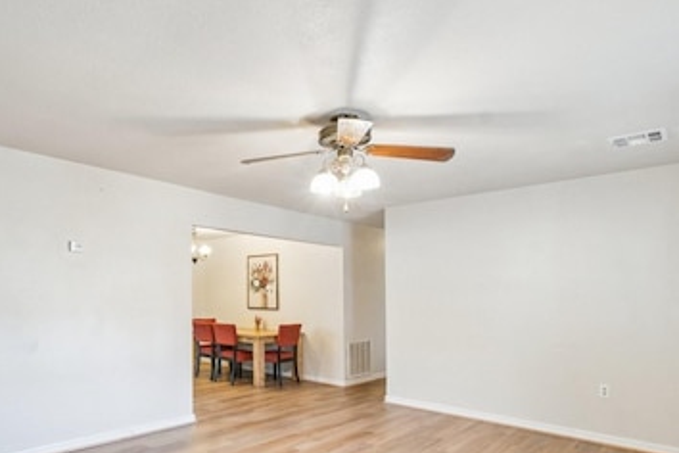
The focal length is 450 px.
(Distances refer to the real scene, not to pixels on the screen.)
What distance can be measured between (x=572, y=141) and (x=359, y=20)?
2.34 metres

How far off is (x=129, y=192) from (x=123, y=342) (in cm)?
143

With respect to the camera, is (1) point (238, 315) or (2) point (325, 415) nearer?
(2) point (325, 415)

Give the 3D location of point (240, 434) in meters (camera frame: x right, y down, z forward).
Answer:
(-0.98, 2.03, 4.05)

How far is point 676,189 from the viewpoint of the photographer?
4.47 metres

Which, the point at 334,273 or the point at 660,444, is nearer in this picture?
the point at 660,444

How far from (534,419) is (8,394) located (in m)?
4.94

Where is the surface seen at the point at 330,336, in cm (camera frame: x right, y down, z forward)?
(-19, 174, 686)

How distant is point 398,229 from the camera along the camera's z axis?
5991mm

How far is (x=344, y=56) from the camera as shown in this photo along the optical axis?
2280 millimetres

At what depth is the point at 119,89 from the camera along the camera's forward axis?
245 centimetres

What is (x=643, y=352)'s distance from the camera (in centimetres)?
441

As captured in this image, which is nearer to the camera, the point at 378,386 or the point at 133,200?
the point at 133,200

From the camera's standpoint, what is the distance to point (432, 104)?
2887 mm

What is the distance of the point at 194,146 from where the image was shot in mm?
3392

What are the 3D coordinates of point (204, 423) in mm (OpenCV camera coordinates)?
(-1458, 2105, 4397)

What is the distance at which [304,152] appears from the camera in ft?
10.9

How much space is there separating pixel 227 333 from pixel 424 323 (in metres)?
2.98

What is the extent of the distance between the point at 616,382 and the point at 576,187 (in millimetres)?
1881

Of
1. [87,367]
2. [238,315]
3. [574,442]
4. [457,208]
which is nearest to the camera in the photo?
[87,367]

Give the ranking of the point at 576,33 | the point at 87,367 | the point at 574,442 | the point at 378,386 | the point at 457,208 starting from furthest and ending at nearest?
the point at 378,386
the point at 457,208
the point at 574,442
the point at 87,367
the point at 576,33

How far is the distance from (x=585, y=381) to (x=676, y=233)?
1511 millimetres

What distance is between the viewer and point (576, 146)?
387cm
